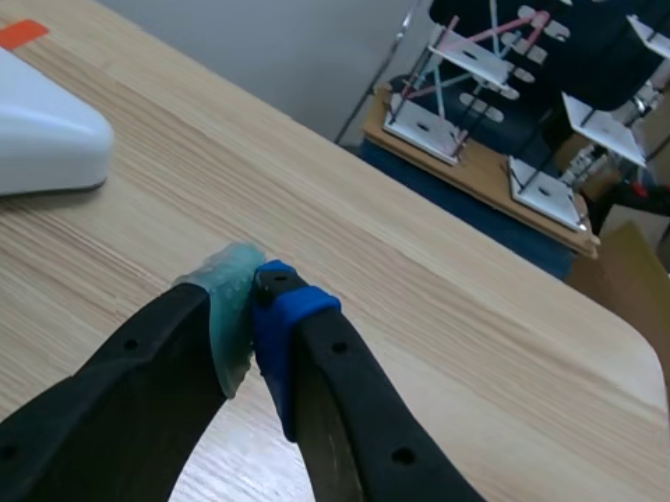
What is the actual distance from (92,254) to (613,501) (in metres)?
0.343

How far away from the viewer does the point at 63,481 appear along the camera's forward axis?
0.207ft

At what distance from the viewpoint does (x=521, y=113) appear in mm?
1236

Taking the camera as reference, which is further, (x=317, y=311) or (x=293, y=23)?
(x=293, y=23)

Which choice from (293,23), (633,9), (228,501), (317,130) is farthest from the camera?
(317,130)

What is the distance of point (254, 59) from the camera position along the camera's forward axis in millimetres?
1316

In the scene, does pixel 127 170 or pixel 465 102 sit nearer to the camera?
pixel 127 170

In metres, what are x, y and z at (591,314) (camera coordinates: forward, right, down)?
(0.448, 0.206, 0.052)

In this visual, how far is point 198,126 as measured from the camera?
1.299 feet

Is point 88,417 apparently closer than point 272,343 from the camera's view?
Yes

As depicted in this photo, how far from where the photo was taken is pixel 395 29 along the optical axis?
1.329m

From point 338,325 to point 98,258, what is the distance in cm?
23.1

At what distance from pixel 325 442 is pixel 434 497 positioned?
1.01 inches

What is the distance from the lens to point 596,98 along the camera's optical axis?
1159 mm

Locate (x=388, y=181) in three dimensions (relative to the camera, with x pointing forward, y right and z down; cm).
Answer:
(44.4, 4.2, -5.5)

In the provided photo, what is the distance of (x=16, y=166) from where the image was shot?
267 millimetres

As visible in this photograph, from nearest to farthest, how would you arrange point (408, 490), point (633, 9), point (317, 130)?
point (408, 490) → point (633, 9) → point (317, 130)

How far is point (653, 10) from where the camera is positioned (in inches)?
42.54

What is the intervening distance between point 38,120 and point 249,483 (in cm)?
20.8

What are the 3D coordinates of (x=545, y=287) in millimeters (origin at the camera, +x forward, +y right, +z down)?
(441, 166, 30)

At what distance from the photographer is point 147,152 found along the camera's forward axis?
1.173 ft

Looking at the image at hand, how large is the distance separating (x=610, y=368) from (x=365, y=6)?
1.085 m

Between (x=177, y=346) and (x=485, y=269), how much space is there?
0.359 metres
